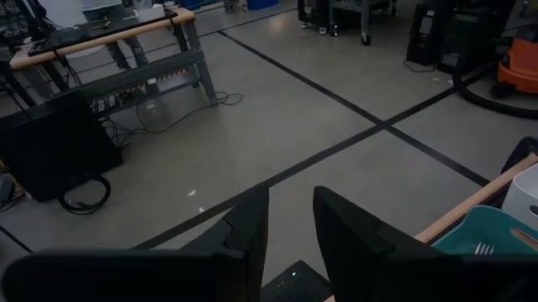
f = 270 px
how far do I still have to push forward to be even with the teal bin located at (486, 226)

24.9 cm

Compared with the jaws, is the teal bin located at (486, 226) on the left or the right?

right

